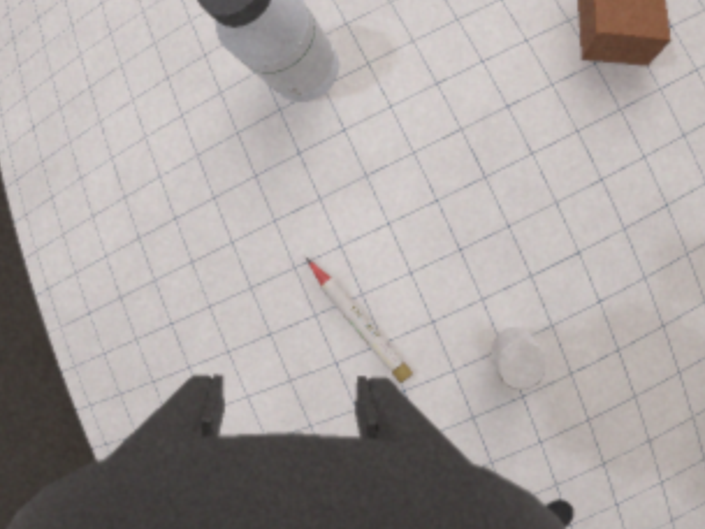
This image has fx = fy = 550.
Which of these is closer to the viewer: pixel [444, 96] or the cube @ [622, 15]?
The cube @ [622, 15] sits closer.
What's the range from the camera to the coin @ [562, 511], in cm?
27.9 cm.
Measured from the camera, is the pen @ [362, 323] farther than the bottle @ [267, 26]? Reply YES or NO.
YES.
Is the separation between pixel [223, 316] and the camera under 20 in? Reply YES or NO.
YES.
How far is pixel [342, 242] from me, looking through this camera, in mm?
Its depth is about 304 mm.
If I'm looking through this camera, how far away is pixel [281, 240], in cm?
Approximately 31.0 cm.
